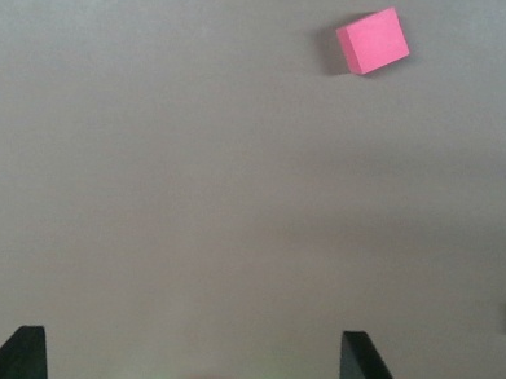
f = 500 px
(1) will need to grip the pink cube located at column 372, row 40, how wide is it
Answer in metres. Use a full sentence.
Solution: The pink cube located at column 372, row 40 is approximately 0.070 metres in width.
